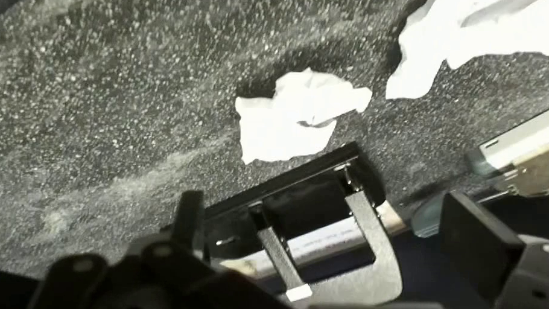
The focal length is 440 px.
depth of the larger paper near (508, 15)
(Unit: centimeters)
Roughly 30.2 cm.
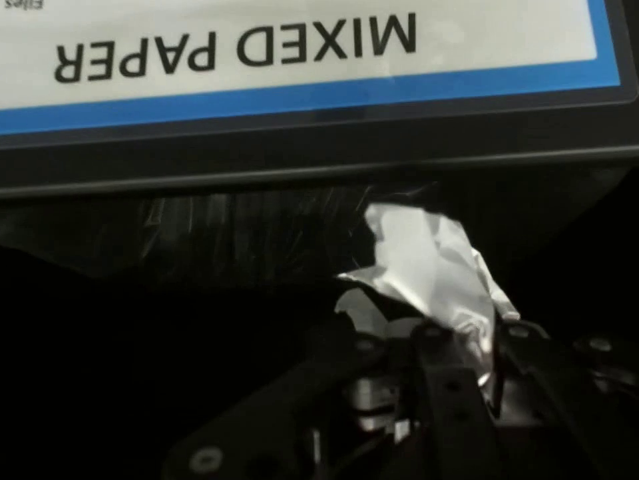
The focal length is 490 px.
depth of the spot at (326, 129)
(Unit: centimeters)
Roughly 18.5 cm.
